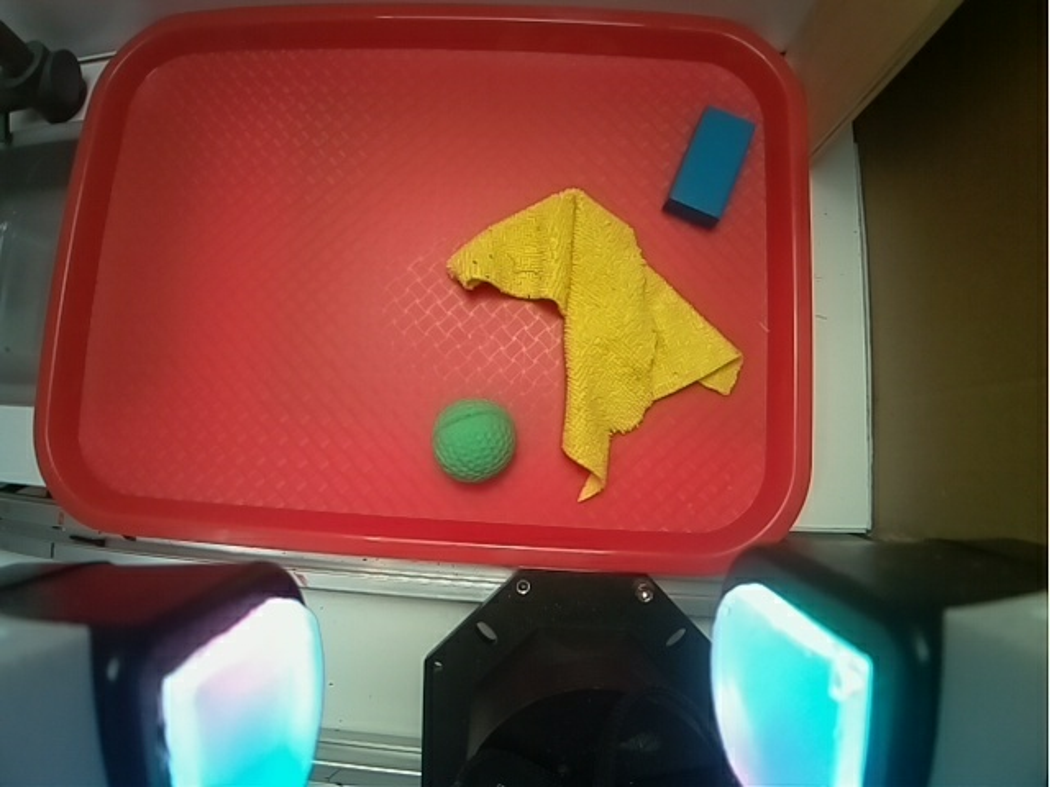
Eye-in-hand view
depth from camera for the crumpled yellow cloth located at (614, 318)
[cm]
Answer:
28.0 centimeters
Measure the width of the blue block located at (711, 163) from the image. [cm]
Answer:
3.1 centimeters
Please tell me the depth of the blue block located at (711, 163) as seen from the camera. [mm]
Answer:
290 millimeters
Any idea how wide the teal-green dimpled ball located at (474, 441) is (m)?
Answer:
0.039 meters
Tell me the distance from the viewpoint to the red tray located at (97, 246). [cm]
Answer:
30.1 centimeters
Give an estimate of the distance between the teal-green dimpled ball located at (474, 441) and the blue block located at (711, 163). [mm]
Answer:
200 millimeters
